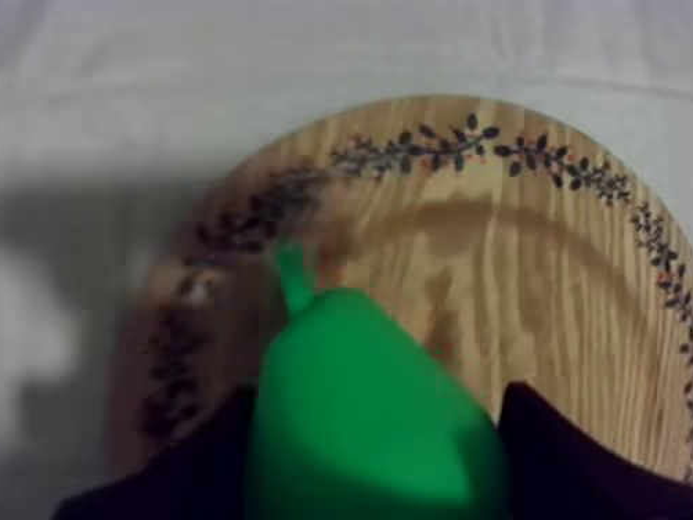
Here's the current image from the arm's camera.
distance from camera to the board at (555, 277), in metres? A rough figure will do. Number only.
0.25
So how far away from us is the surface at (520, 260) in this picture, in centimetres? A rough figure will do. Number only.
24
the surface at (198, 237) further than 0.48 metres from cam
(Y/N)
N
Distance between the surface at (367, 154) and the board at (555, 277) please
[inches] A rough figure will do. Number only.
4
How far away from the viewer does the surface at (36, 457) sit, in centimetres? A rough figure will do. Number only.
20
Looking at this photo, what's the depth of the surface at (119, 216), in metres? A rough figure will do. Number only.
0.22
